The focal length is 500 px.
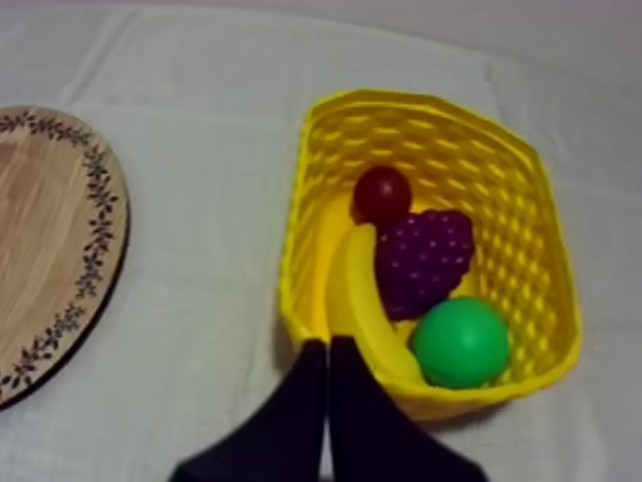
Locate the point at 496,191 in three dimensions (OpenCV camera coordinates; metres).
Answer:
(0.138, -0.039, 0.374)

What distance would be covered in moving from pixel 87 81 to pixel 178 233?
22.1cm

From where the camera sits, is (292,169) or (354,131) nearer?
(354,131)

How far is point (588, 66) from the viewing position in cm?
57.3

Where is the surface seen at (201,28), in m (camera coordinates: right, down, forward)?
(-0.137, -0.240, 0.519)

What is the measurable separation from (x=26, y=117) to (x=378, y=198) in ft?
1.107

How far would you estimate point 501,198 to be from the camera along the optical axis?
372 mm

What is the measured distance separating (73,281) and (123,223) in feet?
0.189

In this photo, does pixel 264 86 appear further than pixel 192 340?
Yes

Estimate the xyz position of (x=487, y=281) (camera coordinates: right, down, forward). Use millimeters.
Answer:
(129, 31, 370)

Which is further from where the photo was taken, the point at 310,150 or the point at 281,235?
the point at 281,235

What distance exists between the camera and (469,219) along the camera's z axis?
0.384 meters

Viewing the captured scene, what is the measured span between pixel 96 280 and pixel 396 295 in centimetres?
20.9

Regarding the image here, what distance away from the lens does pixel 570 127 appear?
1.698ft

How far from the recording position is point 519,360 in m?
0.304

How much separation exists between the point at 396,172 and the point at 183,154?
0.181 m

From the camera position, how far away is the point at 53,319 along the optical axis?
30.6cm

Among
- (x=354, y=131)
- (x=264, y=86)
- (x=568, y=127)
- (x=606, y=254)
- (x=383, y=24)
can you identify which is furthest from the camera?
(x=383, y=24)

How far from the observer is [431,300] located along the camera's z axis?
1.093 feet

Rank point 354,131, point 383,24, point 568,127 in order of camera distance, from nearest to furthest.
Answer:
point 354,131 < point 568,127 < point 383,24

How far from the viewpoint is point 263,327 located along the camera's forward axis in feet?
1.111

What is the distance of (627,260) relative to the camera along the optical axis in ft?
1.376

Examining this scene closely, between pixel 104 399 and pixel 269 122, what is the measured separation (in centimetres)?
28.0
